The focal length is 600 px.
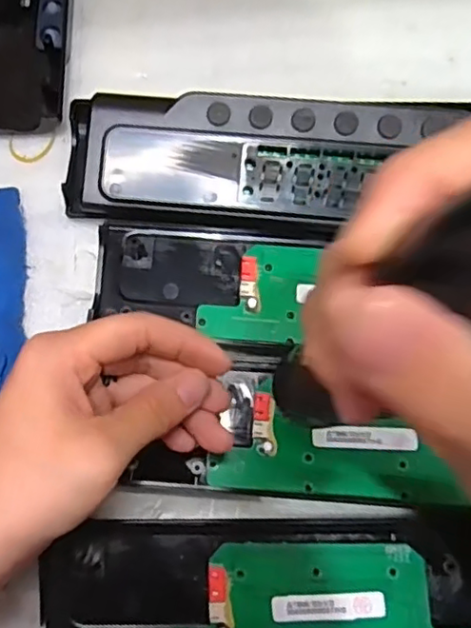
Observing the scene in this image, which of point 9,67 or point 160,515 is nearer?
point 160,515

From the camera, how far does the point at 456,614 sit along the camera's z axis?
0.289 metres

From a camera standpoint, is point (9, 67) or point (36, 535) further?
point (9, 67)

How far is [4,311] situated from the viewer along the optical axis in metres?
0.307

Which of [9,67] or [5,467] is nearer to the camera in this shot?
[5,467]

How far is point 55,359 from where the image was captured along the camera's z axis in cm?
22.9

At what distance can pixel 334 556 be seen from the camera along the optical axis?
28.3 cm

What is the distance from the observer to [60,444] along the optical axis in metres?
0.213

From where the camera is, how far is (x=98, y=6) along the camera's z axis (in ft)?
1.236

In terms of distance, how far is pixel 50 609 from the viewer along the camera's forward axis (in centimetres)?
26.5

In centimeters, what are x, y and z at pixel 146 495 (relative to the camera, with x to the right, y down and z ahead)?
(-4.5, 8.8, 29.1)

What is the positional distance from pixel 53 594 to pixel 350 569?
0.441 ft

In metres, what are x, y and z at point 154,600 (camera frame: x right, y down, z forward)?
(-0.038, 0.131, 0.274)

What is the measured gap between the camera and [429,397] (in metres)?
0.115

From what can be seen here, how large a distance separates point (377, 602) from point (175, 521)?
0.311 feet

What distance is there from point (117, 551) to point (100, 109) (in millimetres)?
223

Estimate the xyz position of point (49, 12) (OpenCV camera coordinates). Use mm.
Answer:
(-118, -190, 365)

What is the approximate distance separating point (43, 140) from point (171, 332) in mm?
167

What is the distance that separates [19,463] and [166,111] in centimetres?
19.6

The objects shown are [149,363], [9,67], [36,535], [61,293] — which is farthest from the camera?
[9,67]

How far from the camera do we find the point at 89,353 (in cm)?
23.5

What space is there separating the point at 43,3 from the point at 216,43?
0.113m

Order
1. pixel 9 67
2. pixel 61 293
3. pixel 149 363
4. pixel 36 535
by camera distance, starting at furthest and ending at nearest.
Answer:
pixel 9 67 > pixel 61 293 > pixel 149 363 > pixel 36 535
